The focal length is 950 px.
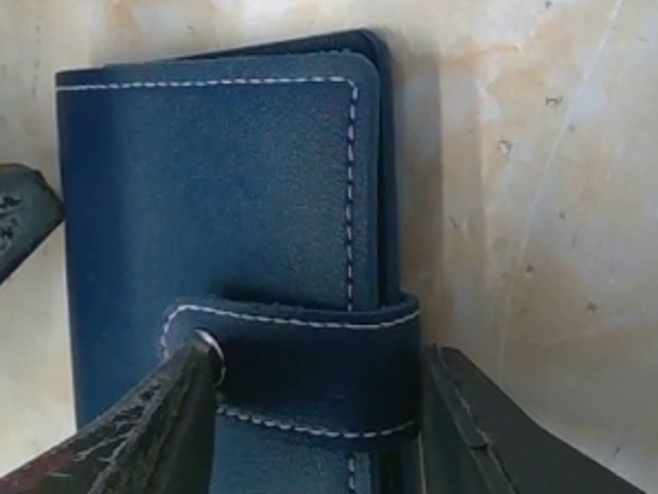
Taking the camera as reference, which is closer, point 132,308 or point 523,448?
point 523,448

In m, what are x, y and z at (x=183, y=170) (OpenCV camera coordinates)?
(-0.025, -0.013, 0.161)

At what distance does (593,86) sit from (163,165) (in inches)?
2.90

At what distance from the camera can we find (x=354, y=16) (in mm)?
154

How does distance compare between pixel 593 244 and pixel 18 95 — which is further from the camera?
pixel 18 95

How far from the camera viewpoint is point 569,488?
89 mm

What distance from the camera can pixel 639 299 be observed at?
132 millimetres

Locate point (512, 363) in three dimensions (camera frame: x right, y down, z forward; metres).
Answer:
(0.028, 0.018, 0.145)

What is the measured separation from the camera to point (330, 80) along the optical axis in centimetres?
14.4

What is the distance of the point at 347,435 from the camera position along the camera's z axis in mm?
142

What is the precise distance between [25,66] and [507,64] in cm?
11.7

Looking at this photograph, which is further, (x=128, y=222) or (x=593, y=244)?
(x=128, y=222)

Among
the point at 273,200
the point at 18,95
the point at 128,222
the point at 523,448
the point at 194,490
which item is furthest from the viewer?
the point at 18,95

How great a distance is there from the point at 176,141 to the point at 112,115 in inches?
0.70

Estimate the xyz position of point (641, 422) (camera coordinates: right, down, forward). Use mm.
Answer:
(44, 25, 134)

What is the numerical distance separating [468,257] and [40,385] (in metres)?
0.120

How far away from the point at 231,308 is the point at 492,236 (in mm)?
43

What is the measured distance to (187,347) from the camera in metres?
0.147

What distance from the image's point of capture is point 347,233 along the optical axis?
14.3 centimetres

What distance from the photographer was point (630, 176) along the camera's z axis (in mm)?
130

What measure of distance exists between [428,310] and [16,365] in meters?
0.118

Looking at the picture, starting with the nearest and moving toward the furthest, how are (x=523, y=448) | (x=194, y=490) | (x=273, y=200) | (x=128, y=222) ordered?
(x=523, y=448)
(x=194, y=490)
(x=273, y=200)
(x=128, y=222)

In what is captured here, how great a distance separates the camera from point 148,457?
10.3 cm
